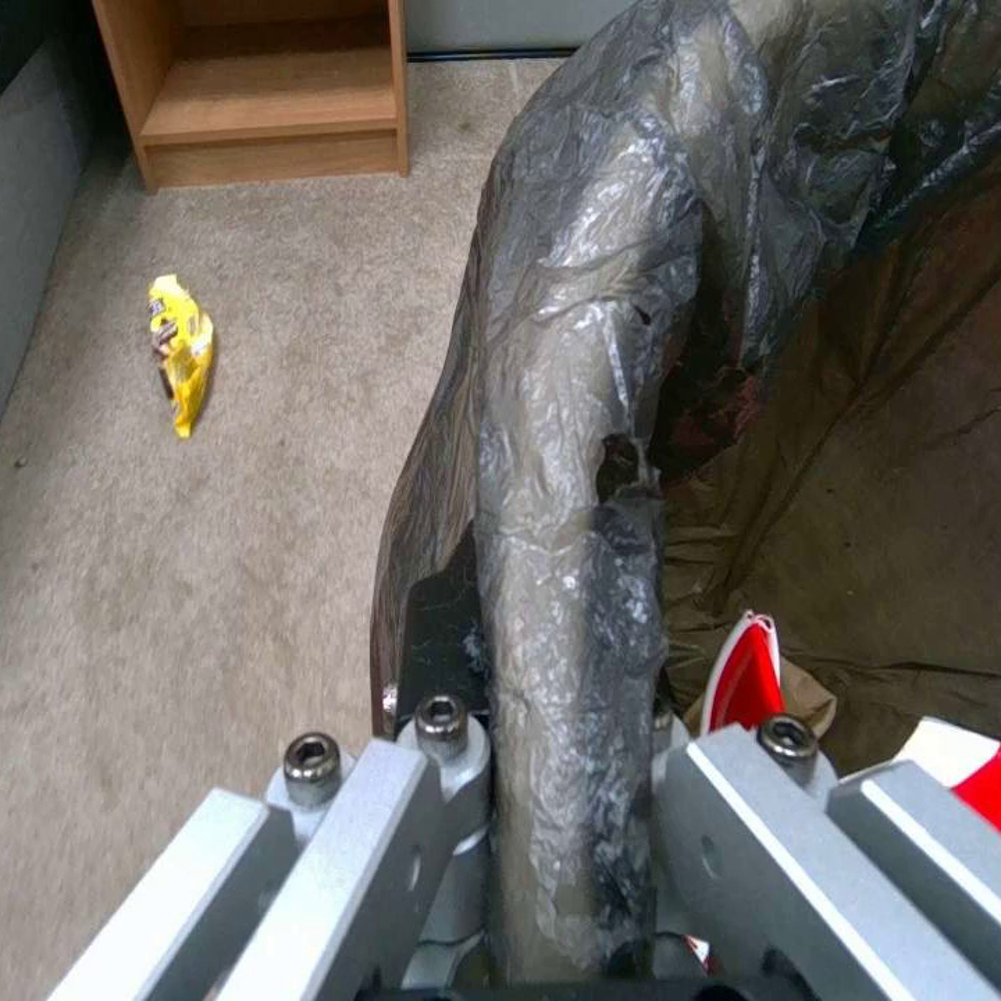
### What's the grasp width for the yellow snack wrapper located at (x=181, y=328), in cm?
6.5 centimetres

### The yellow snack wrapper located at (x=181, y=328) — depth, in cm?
81.1 centimetres

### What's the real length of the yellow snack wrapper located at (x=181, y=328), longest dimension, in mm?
176 millimetres

